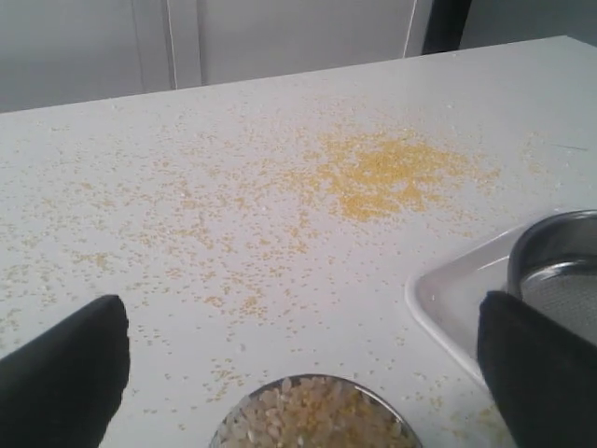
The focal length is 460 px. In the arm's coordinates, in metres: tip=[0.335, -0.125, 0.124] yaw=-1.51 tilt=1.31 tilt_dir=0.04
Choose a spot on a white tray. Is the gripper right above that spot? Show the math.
White tray: pixel (444, 298)
Spot straight below the gripper: (290, 416)
Gap right in the image ≈ 0.101 m
Gap up in the image ≈ 0.124 m
Image right, in the arm's axes = (cos(yaw), sin(yaw)) = (cos(-1.51), sin(-1.51)) = (0.061, -0.998)
Image up, in the arm's axes = (-sin(yaw), cos(yaw)) = (0.998, 0.061)
Move = gap right * image right + gap up * image up = 0.101 * (0.061, -0.998) + 0.124 * (0.998, 0.061) = (0.130, -0.093) m
New position = tip + move = (0.335, -0.125) + (0.130, -0.093) = (0.465, -0.218) m
Distance to move = sqrt(0.130^2 + (-0.093)^2) = 0.160 m
Lined up (within 0.02 m)? 0.160 >= 0.02, so no
